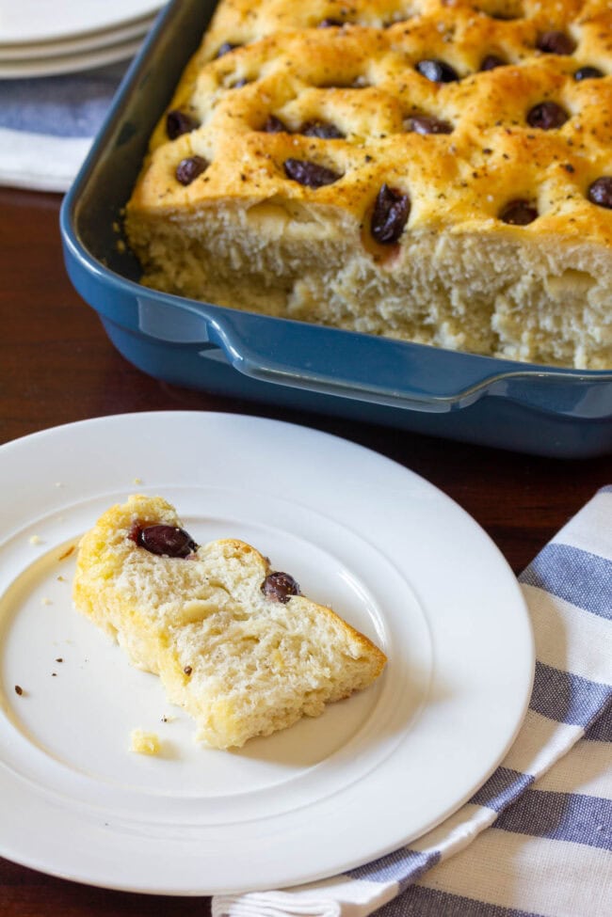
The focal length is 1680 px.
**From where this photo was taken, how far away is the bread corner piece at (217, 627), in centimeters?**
69.6 cm

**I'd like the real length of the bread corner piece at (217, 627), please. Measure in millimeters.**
125 mm

